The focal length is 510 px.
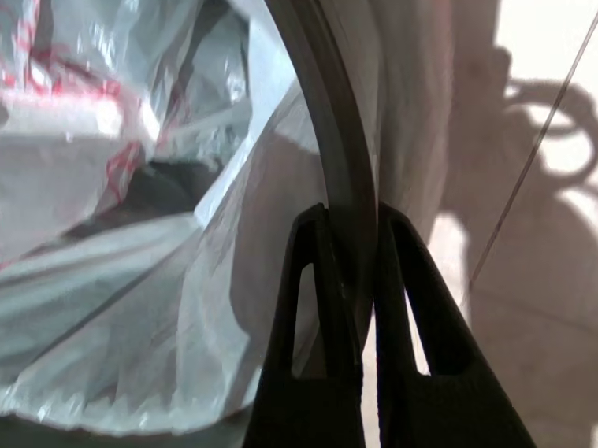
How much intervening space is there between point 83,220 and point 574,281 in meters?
0.35

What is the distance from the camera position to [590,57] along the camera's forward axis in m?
0.33

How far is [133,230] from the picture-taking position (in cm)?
24.1

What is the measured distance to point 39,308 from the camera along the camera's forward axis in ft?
0.70

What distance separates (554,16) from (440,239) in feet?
0.58

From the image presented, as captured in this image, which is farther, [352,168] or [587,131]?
[587,131]

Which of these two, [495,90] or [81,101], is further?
[495,90]

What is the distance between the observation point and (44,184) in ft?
0.78

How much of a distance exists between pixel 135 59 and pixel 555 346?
38.2cm

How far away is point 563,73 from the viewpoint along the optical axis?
0.34 metres

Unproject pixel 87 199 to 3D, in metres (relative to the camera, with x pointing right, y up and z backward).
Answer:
(-0.101, 0.011, -0.244)

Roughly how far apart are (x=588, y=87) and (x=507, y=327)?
0.655 feet

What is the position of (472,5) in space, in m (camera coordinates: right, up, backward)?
(0.115, 0.146, -0.339)

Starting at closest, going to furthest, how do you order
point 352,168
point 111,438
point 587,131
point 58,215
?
point 352,168, point 111,438, point 58,215, point 587,131

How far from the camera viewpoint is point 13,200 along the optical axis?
0.23 meters

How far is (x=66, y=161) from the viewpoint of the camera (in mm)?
247

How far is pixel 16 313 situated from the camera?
0.689 feet

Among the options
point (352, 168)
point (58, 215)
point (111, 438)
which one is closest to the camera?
point (352, 168)

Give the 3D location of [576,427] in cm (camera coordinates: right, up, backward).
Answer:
(24.6, -18.1, -43.6)

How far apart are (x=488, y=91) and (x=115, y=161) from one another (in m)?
0.25

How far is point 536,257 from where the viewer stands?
39.0cm

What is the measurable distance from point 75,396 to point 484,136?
12.19 inches

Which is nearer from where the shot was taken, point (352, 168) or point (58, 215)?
point (352, 168)
